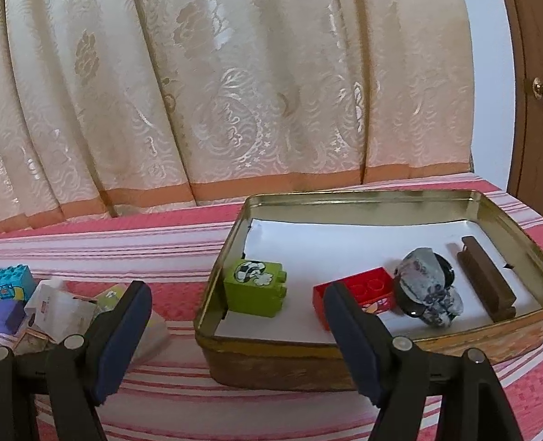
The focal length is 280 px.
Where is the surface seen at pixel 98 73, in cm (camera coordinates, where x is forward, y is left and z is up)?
(30.7, 24.1, 21.1)

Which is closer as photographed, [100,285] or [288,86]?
[100,285]

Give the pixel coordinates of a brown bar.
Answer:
(486, 284)

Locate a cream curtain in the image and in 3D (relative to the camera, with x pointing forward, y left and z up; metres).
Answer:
[187,55], at (0.321, 0.107, 0.223)

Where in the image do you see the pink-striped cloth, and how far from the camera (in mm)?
(233,422), 140 mm

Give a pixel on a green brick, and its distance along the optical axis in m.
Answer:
[256,287], 0.202 m

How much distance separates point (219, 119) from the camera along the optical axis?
0.371 m

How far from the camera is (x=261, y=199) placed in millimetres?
312

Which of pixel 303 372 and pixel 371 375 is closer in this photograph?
pixel 371 375

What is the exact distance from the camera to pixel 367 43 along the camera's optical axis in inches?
12.75

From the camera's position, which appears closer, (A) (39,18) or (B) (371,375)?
(B) (371,375)

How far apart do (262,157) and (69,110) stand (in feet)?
1.048

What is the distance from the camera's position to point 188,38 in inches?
12.12

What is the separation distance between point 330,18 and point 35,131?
469 mm

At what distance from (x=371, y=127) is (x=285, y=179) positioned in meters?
0.157

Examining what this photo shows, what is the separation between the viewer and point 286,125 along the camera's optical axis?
15.53 inches

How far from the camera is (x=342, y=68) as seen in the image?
1.123ft

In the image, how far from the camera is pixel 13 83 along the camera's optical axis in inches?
10.26

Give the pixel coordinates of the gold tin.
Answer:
(325, 362)

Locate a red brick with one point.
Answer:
[360,291]

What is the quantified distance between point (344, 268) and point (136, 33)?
384mm

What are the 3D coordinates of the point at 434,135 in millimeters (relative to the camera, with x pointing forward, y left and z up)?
(418, -289, 142)

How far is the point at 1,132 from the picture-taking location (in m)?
0.289
